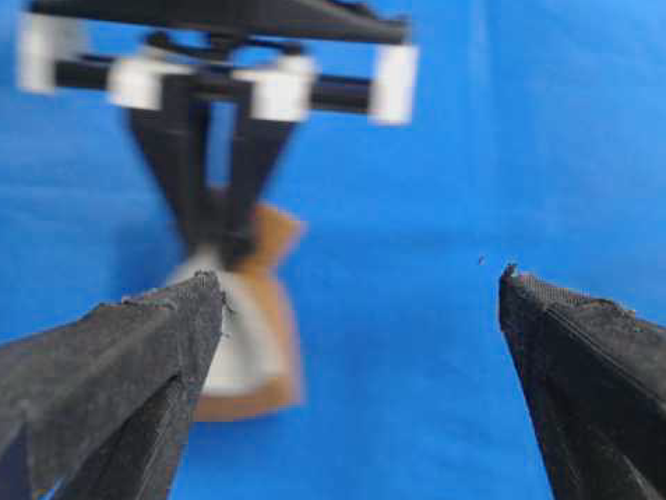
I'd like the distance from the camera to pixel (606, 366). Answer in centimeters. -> 10.9
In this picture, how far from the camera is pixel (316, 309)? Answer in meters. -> 0.388
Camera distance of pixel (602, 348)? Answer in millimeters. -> 113
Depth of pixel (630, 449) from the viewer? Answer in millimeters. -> 102
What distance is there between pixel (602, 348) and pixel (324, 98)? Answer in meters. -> 0.195
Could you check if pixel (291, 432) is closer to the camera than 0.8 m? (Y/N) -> Y
